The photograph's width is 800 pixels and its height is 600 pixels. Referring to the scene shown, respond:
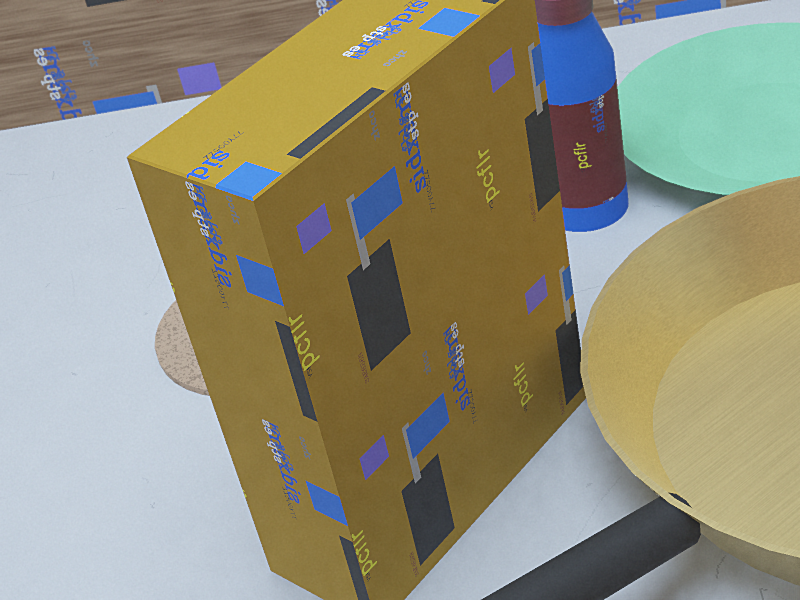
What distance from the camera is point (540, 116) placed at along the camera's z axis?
1.844ft

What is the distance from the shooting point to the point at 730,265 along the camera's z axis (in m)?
0.68

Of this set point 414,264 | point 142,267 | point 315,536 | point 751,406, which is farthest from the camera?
point 142,267

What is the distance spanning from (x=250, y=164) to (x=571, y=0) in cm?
26.9

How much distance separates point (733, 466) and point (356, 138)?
231 millimetres

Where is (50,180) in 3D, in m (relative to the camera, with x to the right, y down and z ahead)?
(-0.211, -0.072, 0.889)

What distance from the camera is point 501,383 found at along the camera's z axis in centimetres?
59.7

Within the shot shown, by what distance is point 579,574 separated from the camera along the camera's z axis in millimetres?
514

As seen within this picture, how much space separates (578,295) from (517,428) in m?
0.12

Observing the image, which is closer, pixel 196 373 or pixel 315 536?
pixel 315 536

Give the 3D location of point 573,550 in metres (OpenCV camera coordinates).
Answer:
(0.062, 0.089, 0.523)

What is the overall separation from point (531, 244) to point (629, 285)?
0.09m

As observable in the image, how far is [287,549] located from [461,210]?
0.16 metres

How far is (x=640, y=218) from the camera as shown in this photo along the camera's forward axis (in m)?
0.76

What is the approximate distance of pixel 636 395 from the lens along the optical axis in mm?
633

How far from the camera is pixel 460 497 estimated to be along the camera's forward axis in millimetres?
597

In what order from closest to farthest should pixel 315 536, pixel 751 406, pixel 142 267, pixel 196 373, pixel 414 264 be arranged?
pixel 414 264 < pixel 315 536 < pixel 751 406 < pixel 196 373 < pixel 142 267

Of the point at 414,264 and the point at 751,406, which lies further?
the point at 751,406

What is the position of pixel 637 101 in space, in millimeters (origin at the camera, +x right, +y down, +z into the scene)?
(131, -109, 812)

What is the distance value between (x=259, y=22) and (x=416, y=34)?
730mm

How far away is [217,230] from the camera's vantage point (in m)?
0.47

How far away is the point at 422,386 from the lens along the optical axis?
1.812 feet

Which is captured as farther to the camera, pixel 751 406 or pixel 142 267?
pixel 142 267
